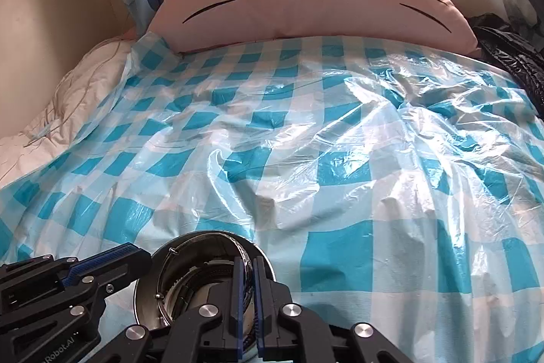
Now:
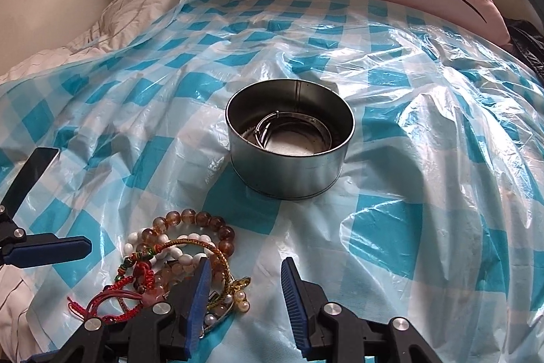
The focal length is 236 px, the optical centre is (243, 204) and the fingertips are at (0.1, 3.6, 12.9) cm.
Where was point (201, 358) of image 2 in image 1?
out of view
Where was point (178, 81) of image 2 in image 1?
[108, 211]
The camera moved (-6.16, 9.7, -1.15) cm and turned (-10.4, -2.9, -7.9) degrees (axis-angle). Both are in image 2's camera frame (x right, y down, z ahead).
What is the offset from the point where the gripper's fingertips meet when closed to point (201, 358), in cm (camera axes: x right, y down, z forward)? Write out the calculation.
Same point in image 1: out of view, so can't triangulate
Estimated depth ≈ 11.5 cm
Right of the camera ≈ -2.5 cm
Down from the camera ≈ 9.0 cm
From the fingertips = (right, down, depth) − fingertips = (-2.5, 9.0, 11.5) − (0.1, 3.6, 12.9) = (-2.6, 5.4, -1.4) cm
If I closed now, would that point be between the fingertips? no
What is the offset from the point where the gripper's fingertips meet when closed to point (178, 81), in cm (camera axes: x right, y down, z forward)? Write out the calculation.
Same point in image 1: (108, 211)
Lens distortion: too large to triangulate
Estimated depth ≈ 26.5 cm
Right of the camera ≈ -8.5 cm
Down from the camera ≈ -15.9 cm
From the fingertips = (right, down, depth) − fingertips = (-8.5, -15.9, 26.5) − (0.1, 3.6, 12.9) = (-8.6, -19.5, 13.6) cm
If I closed now, would that point be between the fingertips? no
